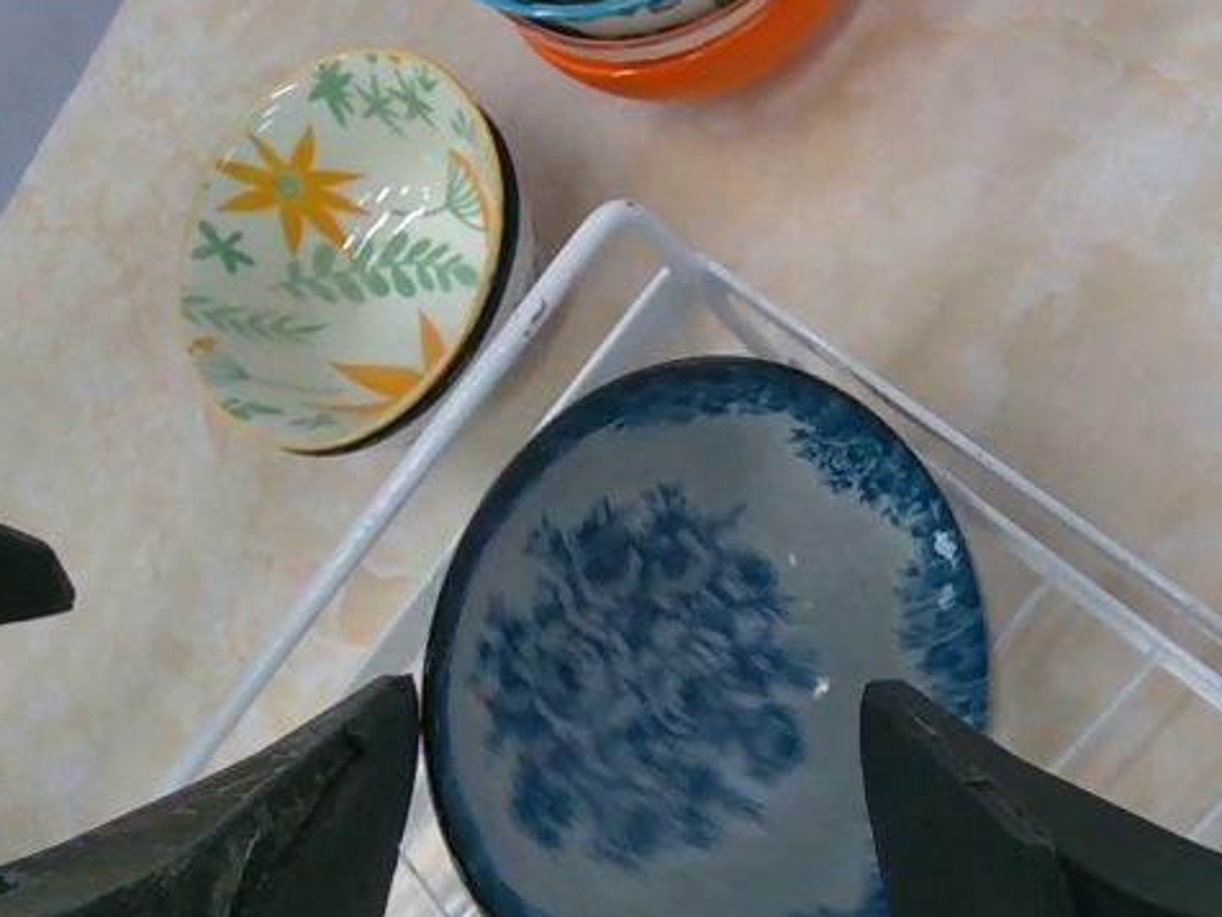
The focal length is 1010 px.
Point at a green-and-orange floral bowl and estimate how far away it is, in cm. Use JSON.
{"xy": [342, 260], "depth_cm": 34.3}
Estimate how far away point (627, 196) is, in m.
0.331
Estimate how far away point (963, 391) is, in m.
0.274
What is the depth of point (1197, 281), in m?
0.252
